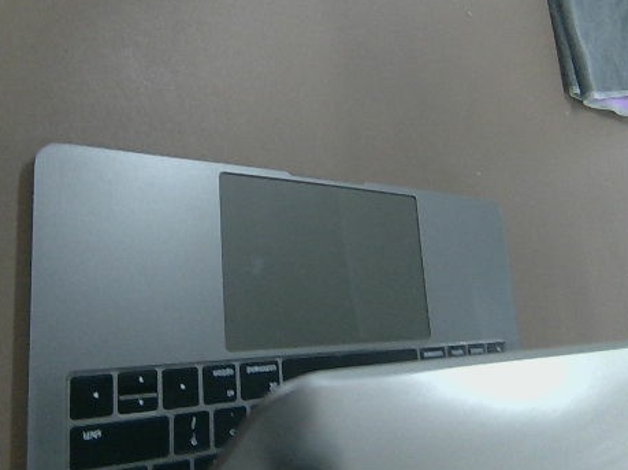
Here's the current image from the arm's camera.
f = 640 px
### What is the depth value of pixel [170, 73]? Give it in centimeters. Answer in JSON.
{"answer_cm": 29.6}

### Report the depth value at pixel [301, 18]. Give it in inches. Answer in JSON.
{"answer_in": 13.7}

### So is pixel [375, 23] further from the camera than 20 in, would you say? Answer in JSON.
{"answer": false}

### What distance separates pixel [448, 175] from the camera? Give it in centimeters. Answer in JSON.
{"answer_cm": 39.2}

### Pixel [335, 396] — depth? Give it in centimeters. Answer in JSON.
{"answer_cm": 15.1}

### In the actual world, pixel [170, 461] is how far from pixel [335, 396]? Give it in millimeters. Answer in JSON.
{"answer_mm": 131}

